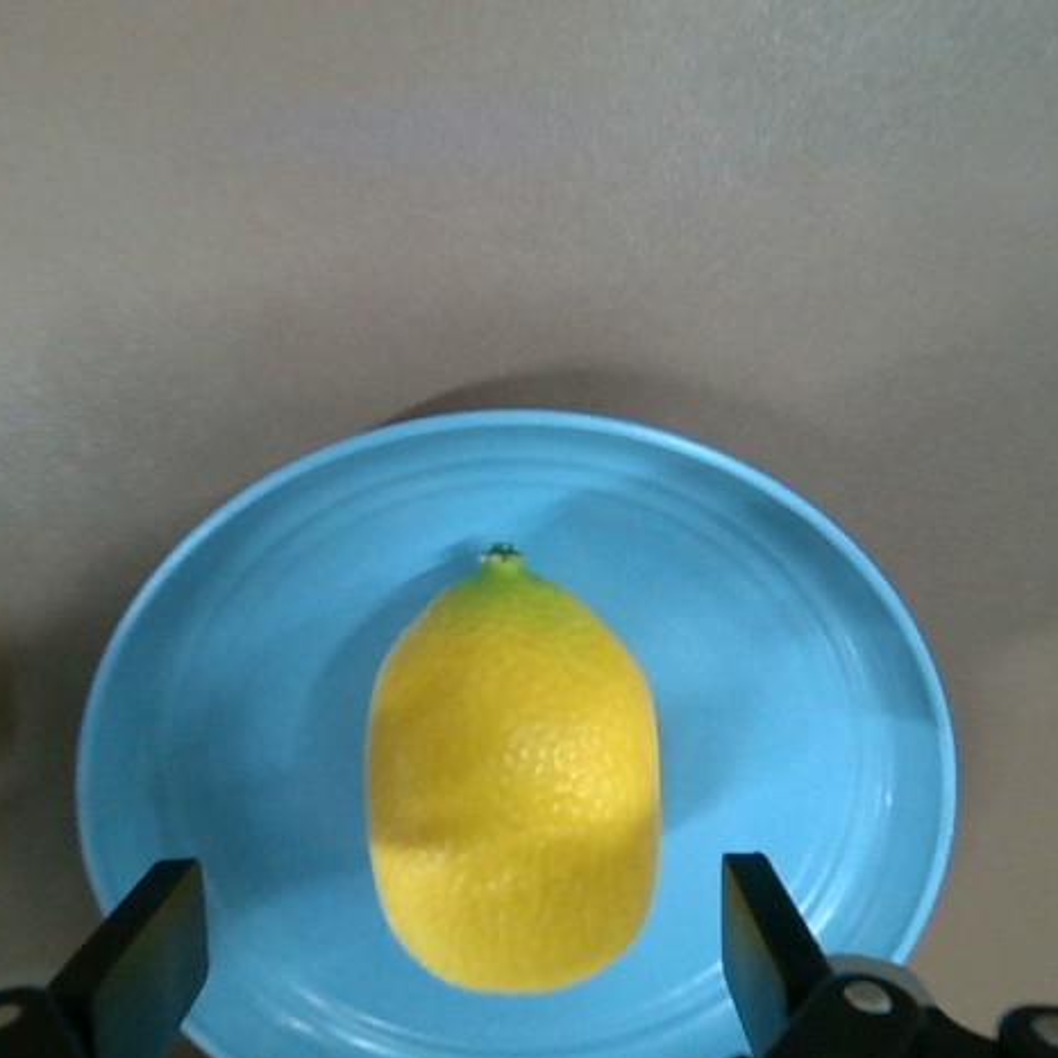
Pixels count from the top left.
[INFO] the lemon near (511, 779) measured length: 89 millimetres
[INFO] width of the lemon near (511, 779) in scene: 59 millimetres
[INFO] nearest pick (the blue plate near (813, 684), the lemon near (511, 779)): The lemon
